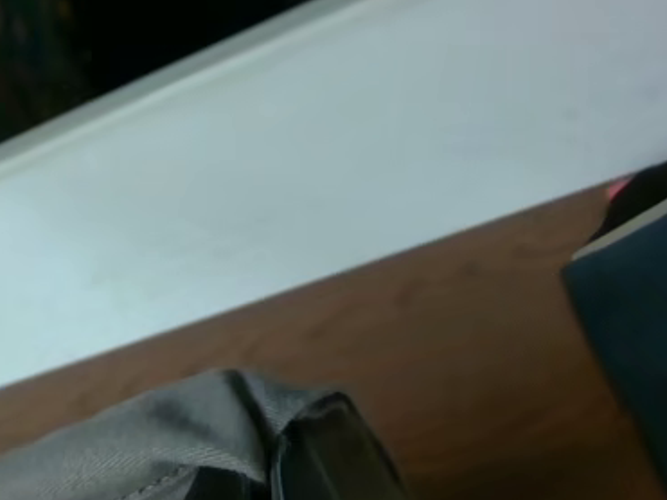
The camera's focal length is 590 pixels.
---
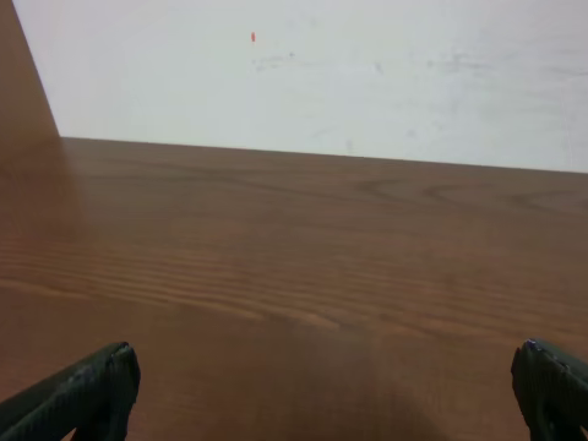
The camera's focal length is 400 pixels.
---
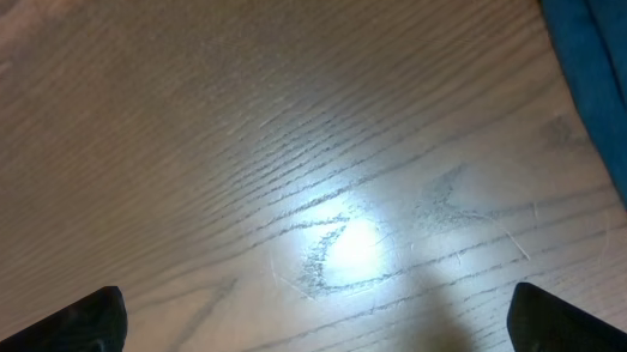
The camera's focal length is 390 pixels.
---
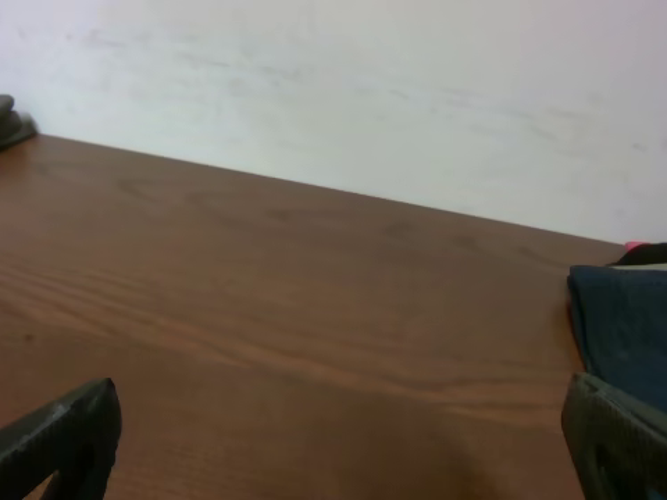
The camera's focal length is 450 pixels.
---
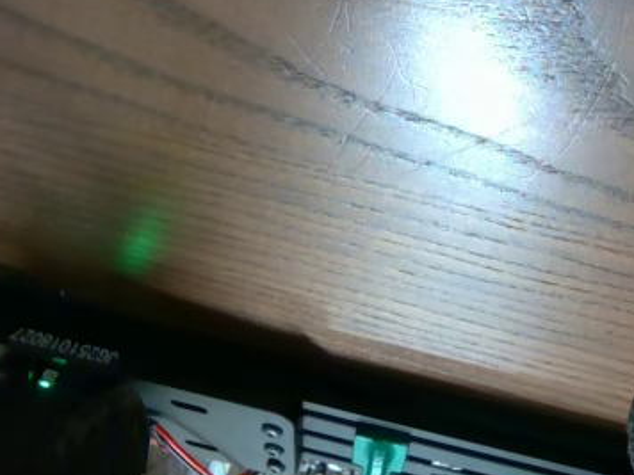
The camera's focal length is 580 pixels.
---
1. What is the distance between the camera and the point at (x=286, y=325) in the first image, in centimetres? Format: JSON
{"value_cm": 84.9}
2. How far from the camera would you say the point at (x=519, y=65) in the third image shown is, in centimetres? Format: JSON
{"value_cm": 19.7}
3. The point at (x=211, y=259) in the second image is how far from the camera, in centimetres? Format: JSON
{"value_cm": 40.6}
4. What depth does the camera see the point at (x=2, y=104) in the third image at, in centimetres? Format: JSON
{"value_cm": 22.6}
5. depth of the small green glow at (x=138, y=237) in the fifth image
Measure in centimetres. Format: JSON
{"value_cm": 21.7}
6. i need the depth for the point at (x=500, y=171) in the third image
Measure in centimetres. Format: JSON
{"value_cm": 22.0}
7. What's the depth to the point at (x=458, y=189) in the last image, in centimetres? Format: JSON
{"value_cm": 15.6}
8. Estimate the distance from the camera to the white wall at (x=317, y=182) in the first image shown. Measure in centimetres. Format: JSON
{"value_cm": 78.4}
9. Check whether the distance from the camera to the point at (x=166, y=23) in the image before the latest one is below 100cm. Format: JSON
{"value": true}
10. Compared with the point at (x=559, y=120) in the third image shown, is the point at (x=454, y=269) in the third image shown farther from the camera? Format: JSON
{"value": true}
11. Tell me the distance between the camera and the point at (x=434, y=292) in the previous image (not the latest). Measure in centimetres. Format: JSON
{"value_cm": 43.4}
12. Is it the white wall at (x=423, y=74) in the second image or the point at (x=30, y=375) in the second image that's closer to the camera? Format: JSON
{"value": "point at (x=30, y=375) in the second image"}
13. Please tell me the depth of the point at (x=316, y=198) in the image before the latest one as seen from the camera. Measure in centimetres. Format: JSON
{"value_cm": 57.7}
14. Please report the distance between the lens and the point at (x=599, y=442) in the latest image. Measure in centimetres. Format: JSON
{"value_cm": 22.6}
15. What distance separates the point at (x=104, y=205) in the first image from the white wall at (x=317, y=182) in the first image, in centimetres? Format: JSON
{"value_cm": 28.8}
